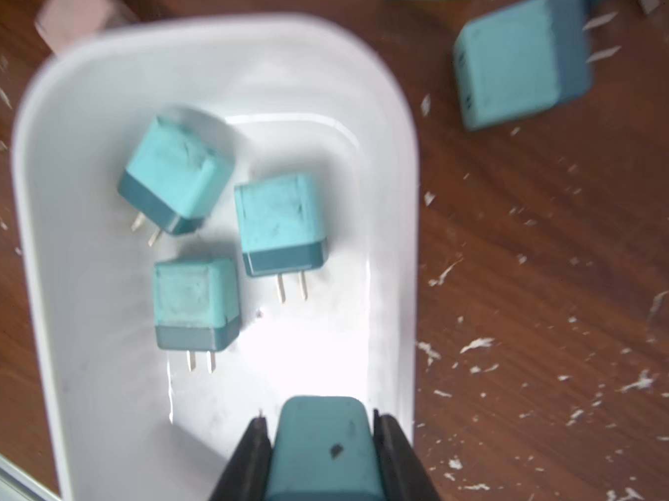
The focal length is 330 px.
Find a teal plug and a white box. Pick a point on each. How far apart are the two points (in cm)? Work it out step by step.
Teal plug: pixel (322, 465), depth ≈ 6.6 cm
White box: pixel (52, 207), depth ≈ 14.9 cm
Gap across the image ≈ 12.9 cm
Depth gap = 14.9 - 6.6 = 8.3 cm
Distance = √(gap across the image² + depth gap²) = √(12.9² + 8.3²) = 15.3 cm
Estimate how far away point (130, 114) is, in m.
0.16
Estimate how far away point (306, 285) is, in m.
0.20
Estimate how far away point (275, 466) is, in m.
0.07
